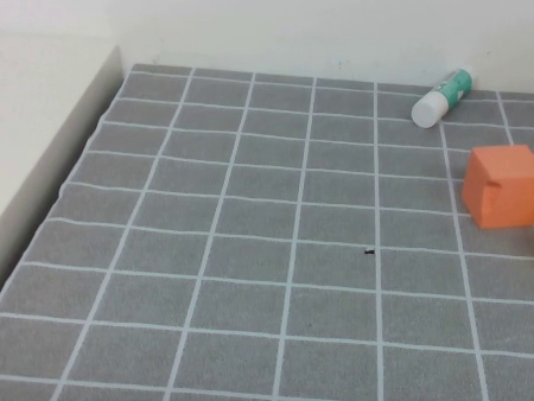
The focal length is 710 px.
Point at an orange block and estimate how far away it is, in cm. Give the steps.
Pixel: (506, 177)
Edges: (503, 145), (507, 227)
Apparent size = sqrt((507 - 503)^2 + (227 - 145)^2) = 82 px
Real size ≈ 5.0 cm
Distance = focal length * real size / apparent size = 710 * 5.0 / 82 = 43.3 cm
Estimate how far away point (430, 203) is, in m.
0.46
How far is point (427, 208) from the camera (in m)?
0.46
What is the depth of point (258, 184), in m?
0.47
